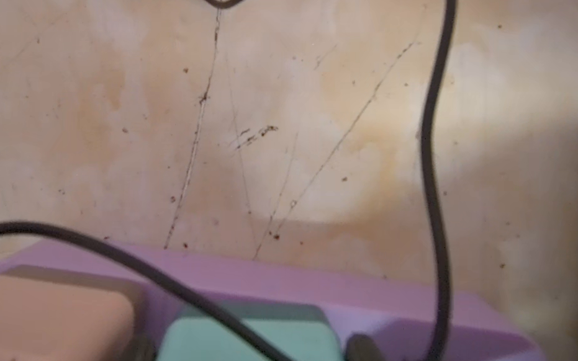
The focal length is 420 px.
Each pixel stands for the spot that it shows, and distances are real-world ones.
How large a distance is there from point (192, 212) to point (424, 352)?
8.0 cm

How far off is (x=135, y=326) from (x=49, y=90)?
90 millimetres

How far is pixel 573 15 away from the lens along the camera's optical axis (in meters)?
0.147

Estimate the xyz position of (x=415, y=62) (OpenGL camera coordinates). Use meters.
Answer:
(0.043, 0.039, -0.146)

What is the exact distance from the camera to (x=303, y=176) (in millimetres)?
148

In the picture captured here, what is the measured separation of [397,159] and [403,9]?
49 mm

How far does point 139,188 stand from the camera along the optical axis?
5.75 inches

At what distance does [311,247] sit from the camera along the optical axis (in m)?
0.150

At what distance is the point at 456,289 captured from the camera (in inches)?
6.01

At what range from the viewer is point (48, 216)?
0.477 feet

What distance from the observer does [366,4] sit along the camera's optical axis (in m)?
0.144

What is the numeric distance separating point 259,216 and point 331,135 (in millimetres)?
36

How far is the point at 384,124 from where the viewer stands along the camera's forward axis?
0.148m

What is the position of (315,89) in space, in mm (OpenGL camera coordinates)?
(9, 30, -146)
